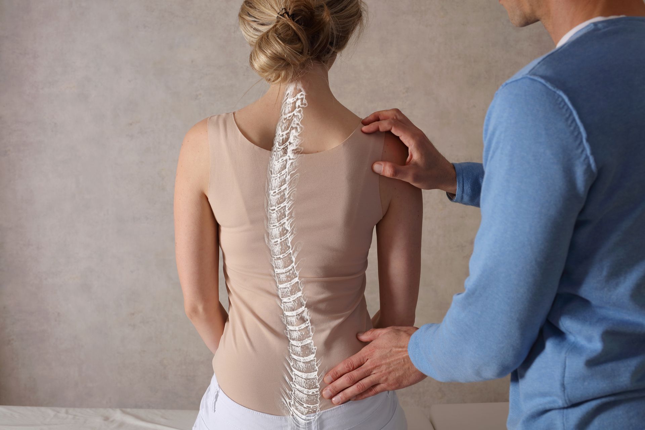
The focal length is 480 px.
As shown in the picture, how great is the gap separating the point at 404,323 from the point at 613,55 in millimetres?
753

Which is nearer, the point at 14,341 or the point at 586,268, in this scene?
the point at 586,268

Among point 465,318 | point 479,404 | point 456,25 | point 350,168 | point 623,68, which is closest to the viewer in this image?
point 623,68

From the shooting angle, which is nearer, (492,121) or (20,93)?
(492,121)

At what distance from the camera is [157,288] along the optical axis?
262 centimetres

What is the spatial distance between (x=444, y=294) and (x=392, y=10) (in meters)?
1.56

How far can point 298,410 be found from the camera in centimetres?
95

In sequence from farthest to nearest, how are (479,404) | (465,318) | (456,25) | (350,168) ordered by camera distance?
(456,25) > (479,404) > (350,168) > (465,318)

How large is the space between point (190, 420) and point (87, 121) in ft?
5.29

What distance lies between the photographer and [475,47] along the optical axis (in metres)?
2.49

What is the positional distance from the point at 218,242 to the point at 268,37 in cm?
46

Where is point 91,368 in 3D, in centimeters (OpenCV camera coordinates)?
(-131, 87, 270)

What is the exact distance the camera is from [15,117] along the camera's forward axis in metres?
2.48

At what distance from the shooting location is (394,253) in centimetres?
107

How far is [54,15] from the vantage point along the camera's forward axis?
2.43 meters

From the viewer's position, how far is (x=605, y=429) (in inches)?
24.0

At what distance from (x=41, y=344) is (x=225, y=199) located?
2.33 metres

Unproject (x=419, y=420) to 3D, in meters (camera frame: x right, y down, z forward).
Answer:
(0.40, 0.84, 1.96)

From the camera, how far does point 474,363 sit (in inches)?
27.2

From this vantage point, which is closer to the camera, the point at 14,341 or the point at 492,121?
the point at 492,121

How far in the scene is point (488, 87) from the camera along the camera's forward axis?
252 centimetres

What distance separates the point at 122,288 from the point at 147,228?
0.37 meters

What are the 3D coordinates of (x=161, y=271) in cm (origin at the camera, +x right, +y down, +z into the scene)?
(-88, 31, 260)
